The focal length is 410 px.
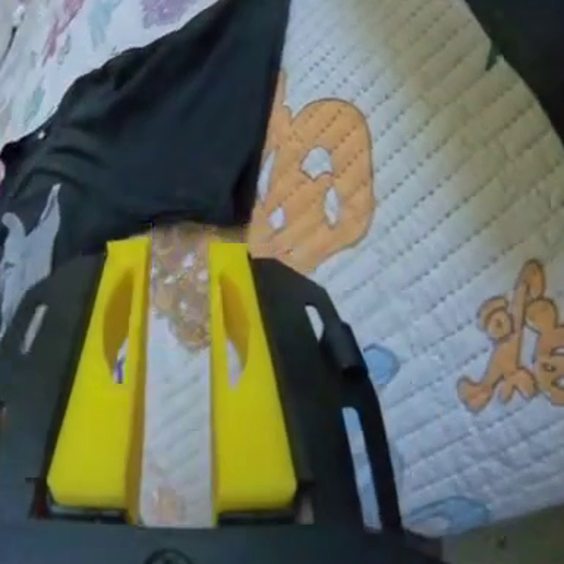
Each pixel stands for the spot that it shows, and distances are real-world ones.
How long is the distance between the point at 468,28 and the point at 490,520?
268mm

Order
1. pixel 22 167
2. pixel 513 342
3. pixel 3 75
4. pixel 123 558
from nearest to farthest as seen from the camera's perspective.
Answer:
pixel 123 558 < pixel 513 342 < pixel 22 167 < pixel 3 75

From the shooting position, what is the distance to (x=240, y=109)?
1.021 feet

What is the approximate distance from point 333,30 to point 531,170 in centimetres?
17.3

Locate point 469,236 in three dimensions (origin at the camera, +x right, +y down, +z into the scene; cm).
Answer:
(9.8, -2.2, 20.7)

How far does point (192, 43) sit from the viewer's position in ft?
1.166

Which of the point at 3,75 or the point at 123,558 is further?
the point at 3,75

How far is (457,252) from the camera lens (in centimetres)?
21.0

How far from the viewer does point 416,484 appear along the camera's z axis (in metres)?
0.206

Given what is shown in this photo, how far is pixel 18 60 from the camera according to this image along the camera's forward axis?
93.4 cm

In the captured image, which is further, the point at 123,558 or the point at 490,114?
the point at 490,114

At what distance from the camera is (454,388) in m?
0.203

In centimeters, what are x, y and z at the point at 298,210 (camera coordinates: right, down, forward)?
(1.1, -4.7, 27.3)

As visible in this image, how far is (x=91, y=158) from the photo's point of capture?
460mm

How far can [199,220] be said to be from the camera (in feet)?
1.072

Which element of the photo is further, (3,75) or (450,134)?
(3,75)

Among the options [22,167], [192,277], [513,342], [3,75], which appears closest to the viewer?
[513,342]

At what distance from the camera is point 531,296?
187 millimetres

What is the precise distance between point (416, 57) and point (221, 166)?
16.4 centimetres

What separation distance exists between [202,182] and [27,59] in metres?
0.956

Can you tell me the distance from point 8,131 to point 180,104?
2.572 ft

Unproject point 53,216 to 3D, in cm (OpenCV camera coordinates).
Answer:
(-31.8, -9.2, 50.9)

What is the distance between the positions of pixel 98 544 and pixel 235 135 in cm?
30.6
